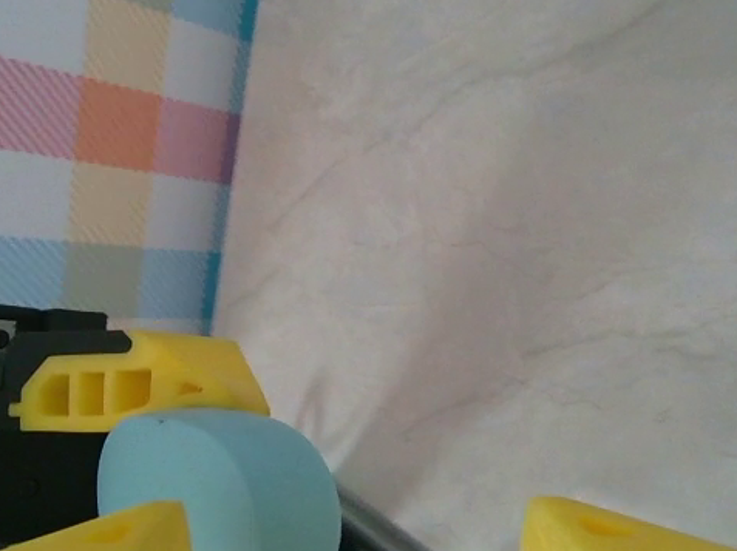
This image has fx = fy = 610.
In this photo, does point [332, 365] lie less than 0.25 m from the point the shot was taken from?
no
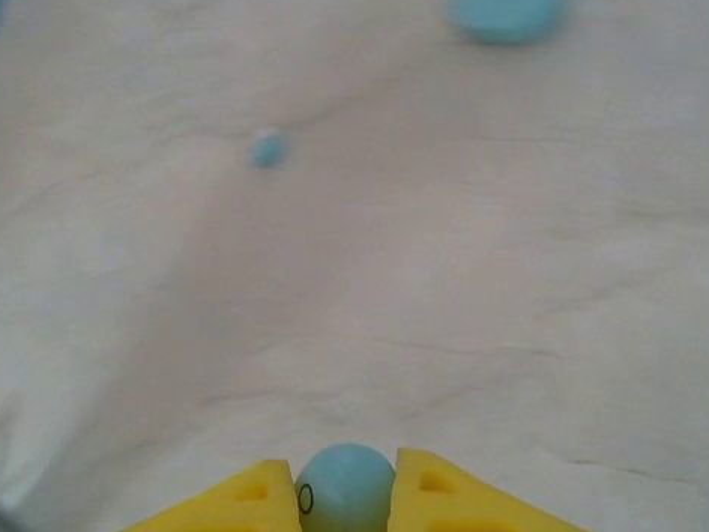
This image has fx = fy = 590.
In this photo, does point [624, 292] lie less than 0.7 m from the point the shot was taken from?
yes
